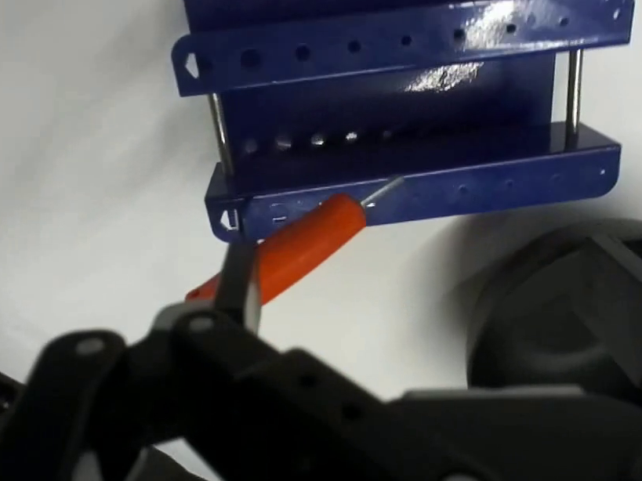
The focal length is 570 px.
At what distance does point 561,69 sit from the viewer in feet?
1.019

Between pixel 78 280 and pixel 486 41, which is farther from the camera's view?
pixel 78 280

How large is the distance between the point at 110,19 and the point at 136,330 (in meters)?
0.194

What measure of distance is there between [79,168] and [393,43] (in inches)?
7.86

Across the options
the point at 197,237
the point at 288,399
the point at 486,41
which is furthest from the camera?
the point at 197,237

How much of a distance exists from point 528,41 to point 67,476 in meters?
0.249

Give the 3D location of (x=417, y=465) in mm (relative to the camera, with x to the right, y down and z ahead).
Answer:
(12, 28, 71)

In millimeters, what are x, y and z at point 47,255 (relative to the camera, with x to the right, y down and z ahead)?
(-171, 10, 364)

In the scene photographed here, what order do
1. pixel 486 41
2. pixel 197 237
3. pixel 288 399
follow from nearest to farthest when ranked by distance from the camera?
pixel 288 399 → pixel 486 41 → pixel 197 237

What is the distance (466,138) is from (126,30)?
0.628 ft

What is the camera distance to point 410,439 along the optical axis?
75 mm

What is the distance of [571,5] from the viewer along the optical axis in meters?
0.249

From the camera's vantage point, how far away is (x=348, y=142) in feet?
1.044

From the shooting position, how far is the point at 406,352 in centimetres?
39.9

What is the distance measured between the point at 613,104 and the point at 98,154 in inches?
11.79

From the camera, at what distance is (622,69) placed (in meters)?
0.321

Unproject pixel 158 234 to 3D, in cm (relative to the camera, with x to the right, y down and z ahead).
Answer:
(-10.1, -0.4, 35.9)

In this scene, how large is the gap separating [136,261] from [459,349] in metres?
0.225

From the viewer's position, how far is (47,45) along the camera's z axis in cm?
31.5

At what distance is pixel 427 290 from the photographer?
0.380m

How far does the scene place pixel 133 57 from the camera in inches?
12.50

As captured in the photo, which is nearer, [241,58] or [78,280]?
[241,58]

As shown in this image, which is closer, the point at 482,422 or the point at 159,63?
the point at 482,422
